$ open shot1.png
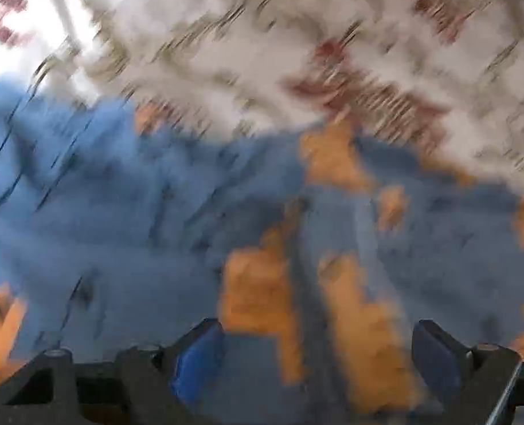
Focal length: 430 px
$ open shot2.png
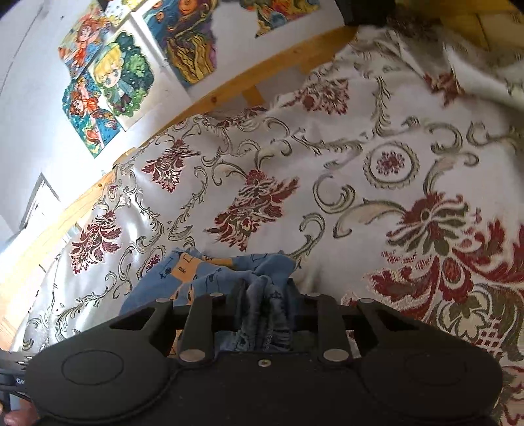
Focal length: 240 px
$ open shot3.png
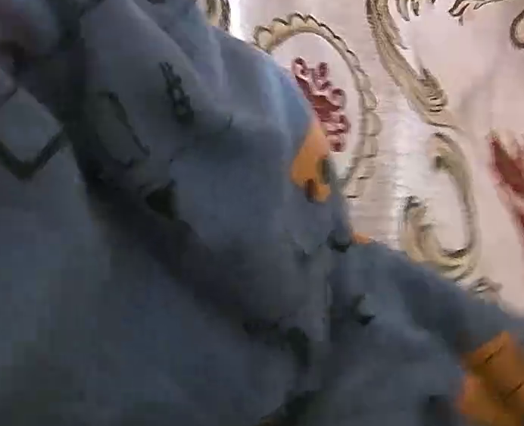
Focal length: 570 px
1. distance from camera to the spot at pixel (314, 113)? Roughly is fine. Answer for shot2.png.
0.39 m
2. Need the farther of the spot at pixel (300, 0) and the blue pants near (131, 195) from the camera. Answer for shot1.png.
the spot at pixel (300, 0)
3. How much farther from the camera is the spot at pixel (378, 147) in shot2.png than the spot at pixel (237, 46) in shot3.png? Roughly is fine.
0.12 m
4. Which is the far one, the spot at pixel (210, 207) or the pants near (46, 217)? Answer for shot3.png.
the spot at pixel (210, 207)
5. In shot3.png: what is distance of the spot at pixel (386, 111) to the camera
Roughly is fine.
0.22 m
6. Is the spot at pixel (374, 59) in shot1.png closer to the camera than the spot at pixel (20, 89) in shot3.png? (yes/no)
no
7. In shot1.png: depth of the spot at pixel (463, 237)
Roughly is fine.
0.23 m
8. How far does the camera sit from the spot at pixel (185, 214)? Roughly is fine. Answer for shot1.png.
0.20 m
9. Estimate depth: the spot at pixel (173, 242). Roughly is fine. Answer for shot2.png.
0.39 m
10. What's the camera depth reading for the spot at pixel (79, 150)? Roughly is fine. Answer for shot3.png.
0.11 m
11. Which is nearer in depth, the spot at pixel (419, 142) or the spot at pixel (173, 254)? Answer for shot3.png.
the spot at pixel (173, 254)
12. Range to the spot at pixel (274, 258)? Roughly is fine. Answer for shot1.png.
0.19 m
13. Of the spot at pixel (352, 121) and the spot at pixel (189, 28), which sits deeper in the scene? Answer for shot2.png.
the spot at pixel (189, 28)
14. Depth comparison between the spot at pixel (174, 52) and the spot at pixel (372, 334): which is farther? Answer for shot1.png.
the spot at pixel (174, 52)
